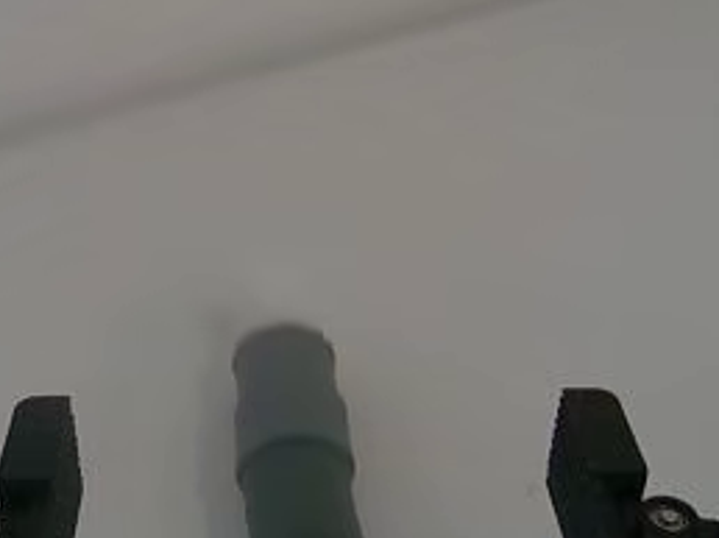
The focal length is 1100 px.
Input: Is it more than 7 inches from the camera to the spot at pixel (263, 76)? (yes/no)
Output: yes
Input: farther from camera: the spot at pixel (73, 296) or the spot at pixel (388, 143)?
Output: the spot at pixel (388, 143)
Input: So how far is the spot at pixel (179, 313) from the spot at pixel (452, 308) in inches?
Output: about 2.8 inches
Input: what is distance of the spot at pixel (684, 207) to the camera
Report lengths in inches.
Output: about 12.5 inches
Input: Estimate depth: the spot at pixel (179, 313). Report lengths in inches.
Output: about 11.2 inches
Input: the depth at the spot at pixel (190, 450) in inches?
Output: about 10.1 inches
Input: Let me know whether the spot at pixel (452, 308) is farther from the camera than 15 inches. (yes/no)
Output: no
